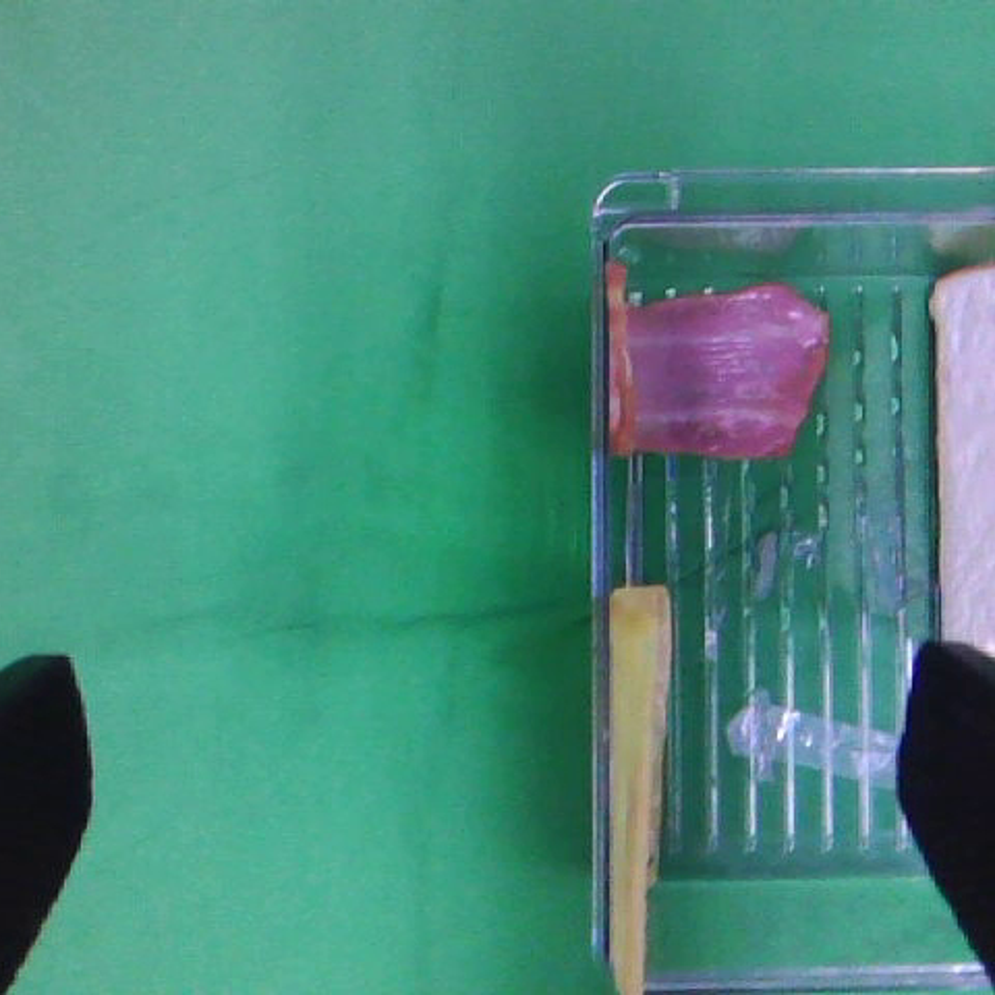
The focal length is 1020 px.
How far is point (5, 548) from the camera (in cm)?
29.4
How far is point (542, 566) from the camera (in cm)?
29.9
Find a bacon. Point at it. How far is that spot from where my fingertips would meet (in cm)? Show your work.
Where the fingertips would meet: pixel (492, 720), depth ≈ 12.1 cm
Bacon: pixel (716, 372), depth ≈ 29.6 cm
Forward = object depth − fingertip depth = 29.6 − 12.1 = 17.5 cm
Right of the fingertips ≈ 6.5 cm
Down from the fingertips ≈ -5.5 cm
Distance = √(forward² + right² + down²) = √(17.5² + 6.5² + (-5.5)²) = 19.5 cm
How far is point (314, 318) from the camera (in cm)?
29.9
